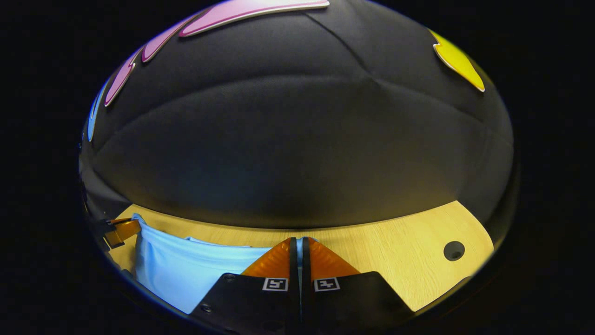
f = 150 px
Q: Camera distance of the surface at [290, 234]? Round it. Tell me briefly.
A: The depth is 22 centimeters.
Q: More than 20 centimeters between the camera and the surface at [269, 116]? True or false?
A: False
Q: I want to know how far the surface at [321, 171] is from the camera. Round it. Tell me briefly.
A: Close to 14 centimeters.
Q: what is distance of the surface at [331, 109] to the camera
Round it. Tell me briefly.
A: 10 centimeters.
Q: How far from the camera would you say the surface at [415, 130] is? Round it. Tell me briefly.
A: I'd say 11 centimeters.
